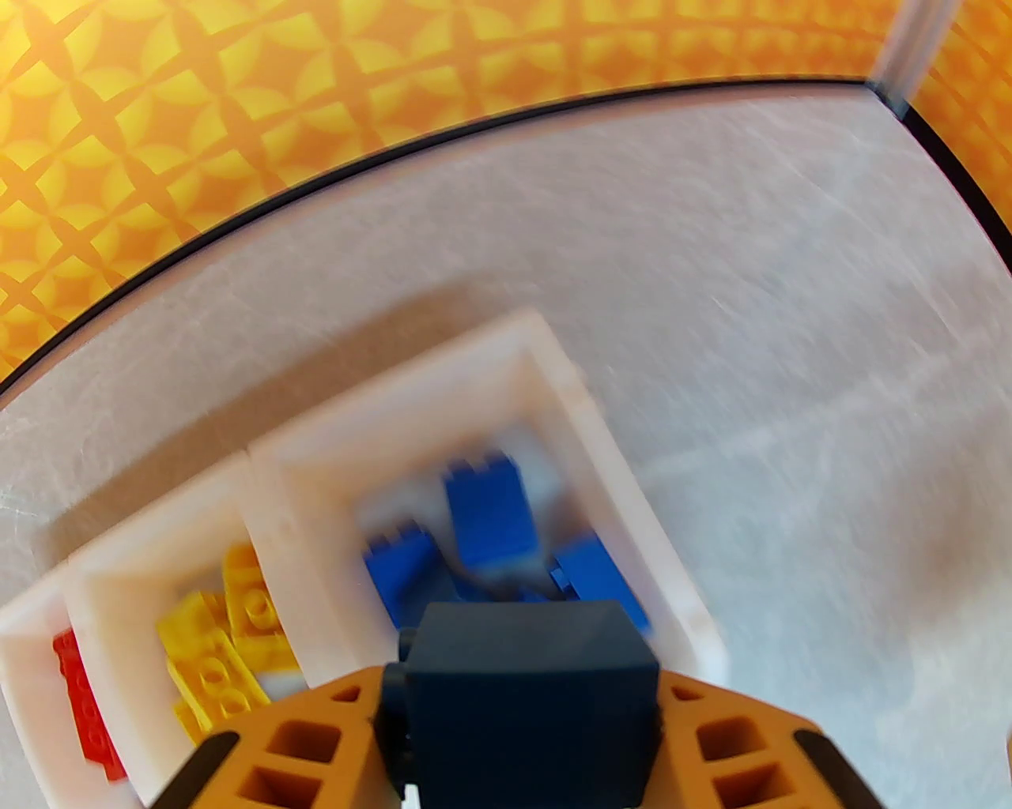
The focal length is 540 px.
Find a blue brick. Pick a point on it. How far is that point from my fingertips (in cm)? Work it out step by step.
Where the fingertips would meet: at (475, 668), depth ≈ 9.2 cm
Blue brick: at (493, 521), depth ≈ 21.2 cm
Forward = object depth - fingertip depth = 21.2 - 9.2 = 12.0 cm
Right of the fingertips ≈ 0.1 cm
Down from the fingertips ≈ -0.7 cm
Total distance = √(forward² + right² + down²) = √(12.0² + 0.1² + (-0.7)²) = 12.0 cm
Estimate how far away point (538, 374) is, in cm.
18.8
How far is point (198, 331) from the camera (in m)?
0.294
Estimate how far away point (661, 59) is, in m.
0.319
